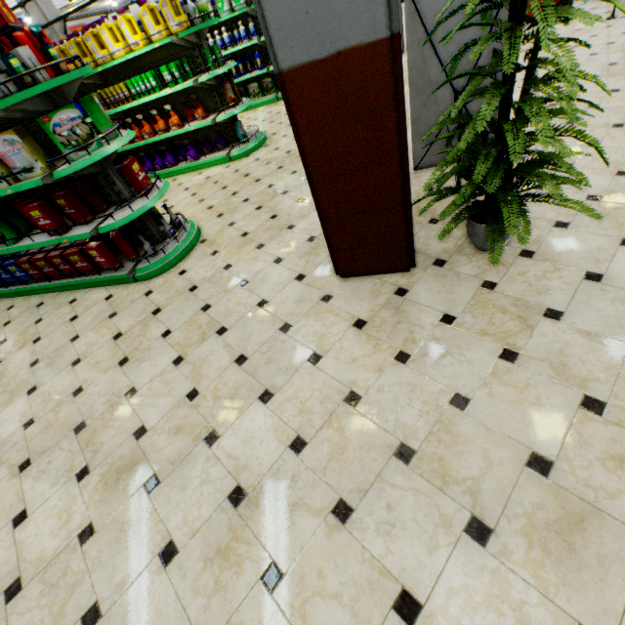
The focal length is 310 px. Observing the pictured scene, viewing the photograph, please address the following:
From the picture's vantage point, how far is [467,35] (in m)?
2.68

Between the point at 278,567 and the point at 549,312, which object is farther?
the point at 549,312

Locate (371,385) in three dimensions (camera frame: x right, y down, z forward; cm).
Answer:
(39, 47, 204)

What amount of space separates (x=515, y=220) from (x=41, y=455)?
375cm

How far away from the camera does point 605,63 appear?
430 cm

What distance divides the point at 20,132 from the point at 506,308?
4349 mm

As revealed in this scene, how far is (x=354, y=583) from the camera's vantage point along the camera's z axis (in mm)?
1404

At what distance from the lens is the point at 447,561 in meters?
1.37

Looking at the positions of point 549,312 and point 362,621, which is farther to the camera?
point 549,312

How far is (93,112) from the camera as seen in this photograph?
3.13 meters

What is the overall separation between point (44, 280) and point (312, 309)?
13.2 feet

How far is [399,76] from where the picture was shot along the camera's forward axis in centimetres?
172

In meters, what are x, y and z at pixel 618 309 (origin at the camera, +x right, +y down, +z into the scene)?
(1.88, -0.02, 1.92)

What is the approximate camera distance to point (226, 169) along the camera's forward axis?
5.86 metres

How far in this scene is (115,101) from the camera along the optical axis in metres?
5.67

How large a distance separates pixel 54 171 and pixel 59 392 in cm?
213

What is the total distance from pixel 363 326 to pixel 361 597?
5.04ft

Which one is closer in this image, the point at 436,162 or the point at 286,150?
the point at 436,162

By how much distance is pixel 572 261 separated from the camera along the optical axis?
2.25m

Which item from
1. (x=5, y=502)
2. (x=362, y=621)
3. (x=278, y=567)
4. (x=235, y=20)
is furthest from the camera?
(x=235, y=20)

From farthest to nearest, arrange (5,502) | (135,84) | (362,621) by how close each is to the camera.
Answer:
(135,84) → (5,502) → (362,621)

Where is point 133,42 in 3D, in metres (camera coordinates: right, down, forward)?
(-2.85, -4.30, 4.97)

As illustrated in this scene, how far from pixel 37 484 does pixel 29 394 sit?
1124 millimetres
